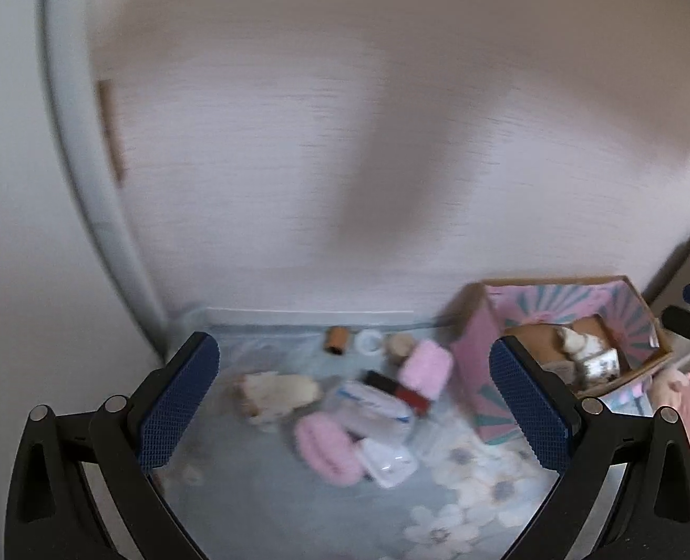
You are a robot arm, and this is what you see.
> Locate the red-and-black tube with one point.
(397,391)
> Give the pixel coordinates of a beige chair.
No beige chair in view.
